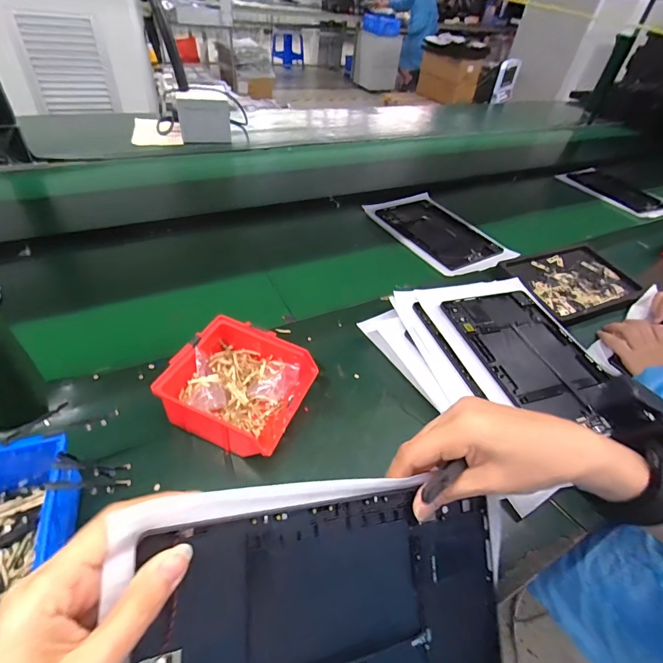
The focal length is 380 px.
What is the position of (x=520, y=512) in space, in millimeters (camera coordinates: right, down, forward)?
(193, 186, 387)

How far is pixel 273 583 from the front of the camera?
0.22 meters

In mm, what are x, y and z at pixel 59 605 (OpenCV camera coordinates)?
(-118, 119, 164)

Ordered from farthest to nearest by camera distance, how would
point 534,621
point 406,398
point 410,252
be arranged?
1. point 534,621
2. point 410,252
3. point 406,398

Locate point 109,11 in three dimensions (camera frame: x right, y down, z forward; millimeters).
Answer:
(-1164, -1675, 1976)

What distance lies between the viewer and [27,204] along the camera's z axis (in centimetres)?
85.9

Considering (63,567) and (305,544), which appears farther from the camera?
(305,544)

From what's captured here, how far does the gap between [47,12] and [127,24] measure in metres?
0.37

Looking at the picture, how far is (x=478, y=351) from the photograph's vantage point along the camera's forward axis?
0.49 metres

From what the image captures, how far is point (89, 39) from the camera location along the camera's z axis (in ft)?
6.67

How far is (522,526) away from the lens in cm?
38.1

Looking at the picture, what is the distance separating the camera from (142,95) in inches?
87.06

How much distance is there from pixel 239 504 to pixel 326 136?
1127 mm

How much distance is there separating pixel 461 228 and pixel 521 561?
0.62 metres

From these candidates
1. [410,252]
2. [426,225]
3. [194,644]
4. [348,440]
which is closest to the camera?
[194,644]

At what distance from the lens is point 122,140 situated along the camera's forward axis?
96.3 centimetres

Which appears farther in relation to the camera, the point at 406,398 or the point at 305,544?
the point at 406,398

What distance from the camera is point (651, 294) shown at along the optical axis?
659mm

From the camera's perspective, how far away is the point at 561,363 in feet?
1.64

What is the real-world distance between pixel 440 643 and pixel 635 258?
896 mm

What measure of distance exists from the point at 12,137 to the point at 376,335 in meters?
0.84

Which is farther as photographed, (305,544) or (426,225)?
(426,225)

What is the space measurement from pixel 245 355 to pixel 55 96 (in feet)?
8.62
